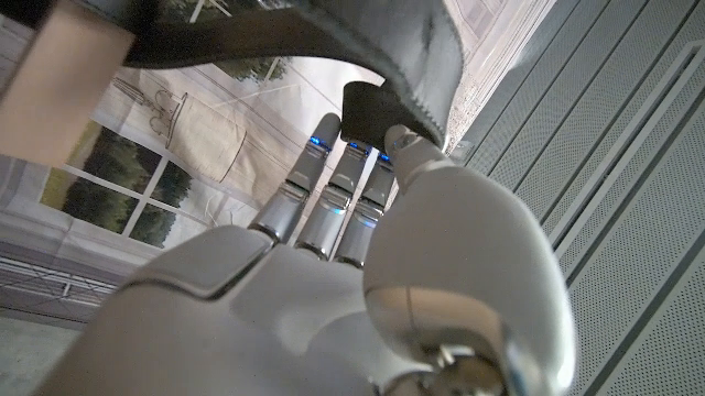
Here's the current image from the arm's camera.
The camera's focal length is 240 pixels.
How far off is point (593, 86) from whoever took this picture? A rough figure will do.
4 feet.
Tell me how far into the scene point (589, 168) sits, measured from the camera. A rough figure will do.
3 feet.
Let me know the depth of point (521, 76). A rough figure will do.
5 feet.
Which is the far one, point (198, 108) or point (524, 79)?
Point (524, 79).
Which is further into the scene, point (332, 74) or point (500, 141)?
Point (500, 141).
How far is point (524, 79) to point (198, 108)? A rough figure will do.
6 feet.
